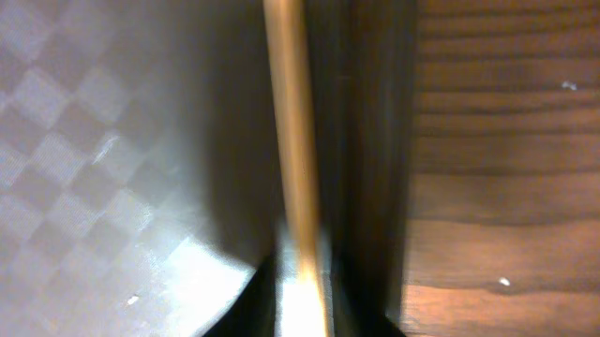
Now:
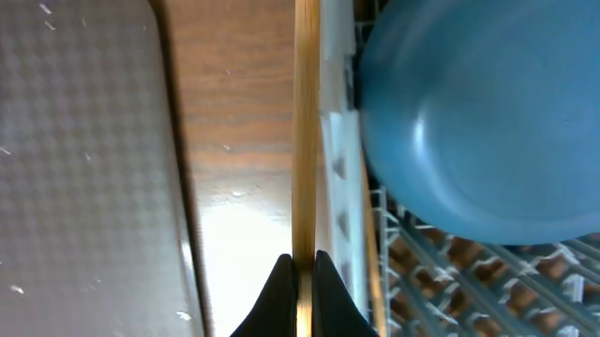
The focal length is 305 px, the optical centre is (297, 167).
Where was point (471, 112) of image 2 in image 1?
out of view
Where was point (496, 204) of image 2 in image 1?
out of view
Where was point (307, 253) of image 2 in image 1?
on the gripper
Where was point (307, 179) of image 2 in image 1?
moved
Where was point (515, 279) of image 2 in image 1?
out of view
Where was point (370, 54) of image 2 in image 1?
out of view
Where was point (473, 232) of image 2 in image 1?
out of view
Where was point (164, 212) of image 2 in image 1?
out of view
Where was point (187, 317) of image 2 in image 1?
out of view
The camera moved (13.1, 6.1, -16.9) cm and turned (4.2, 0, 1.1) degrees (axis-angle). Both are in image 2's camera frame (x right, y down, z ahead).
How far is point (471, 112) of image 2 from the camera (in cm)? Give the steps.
Match in image 1: out of view, so can't triangulate
Estimated depth ~ 14.9 cm
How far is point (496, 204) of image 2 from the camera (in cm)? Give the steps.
Match in image 1: out of view, so can't triangulate
Estimated depth ~ 16.9 cm
